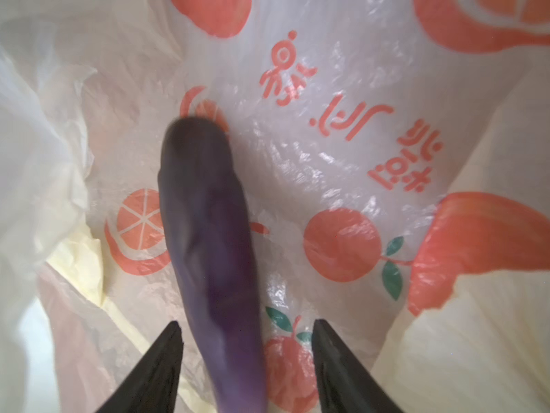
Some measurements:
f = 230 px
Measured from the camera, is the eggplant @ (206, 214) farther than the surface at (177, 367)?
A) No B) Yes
B)
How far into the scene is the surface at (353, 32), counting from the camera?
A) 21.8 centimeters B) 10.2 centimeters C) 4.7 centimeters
B)
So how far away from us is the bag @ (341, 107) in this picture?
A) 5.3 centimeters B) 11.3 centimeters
B)
